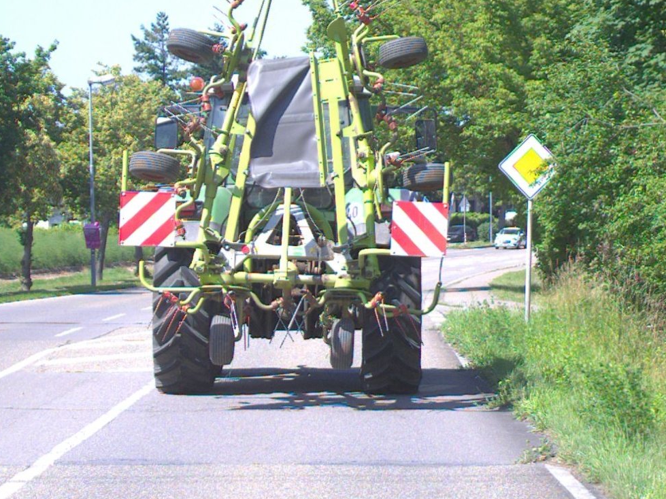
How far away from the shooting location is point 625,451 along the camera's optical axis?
43.1 feet

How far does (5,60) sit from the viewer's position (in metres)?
61.7

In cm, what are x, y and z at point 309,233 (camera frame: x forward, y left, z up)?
(1771, 18, 12)

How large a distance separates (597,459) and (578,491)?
77 cm

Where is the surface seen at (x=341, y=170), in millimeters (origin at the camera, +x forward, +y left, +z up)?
(17274, -61, 584)

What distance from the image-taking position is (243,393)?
20206mm

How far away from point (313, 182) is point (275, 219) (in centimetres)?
176

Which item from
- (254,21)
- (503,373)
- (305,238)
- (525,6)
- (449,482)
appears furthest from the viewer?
(525,6)

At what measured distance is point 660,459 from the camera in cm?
1264

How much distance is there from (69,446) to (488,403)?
4.87 meters

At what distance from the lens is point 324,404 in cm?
1883

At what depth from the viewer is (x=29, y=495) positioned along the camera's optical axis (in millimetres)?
12649

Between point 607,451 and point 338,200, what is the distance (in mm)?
6639

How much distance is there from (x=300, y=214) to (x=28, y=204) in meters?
59.6

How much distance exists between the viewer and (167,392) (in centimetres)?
2033

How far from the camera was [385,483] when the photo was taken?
520 inches

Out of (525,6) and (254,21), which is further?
(525,6)

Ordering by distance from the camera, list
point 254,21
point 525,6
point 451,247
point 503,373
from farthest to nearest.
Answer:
point 525,6 → point 503,373 → point 254,21 → point 451,247

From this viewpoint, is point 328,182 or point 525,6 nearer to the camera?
point 328,182

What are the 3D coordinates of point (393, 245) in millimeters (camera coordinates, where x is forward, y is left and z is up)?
(17946, -464, 26)

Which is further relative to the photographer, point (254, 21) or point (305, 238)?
point (305, 238)

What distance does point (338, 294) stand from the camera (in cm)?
1994

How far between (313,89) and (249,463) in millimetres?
4110
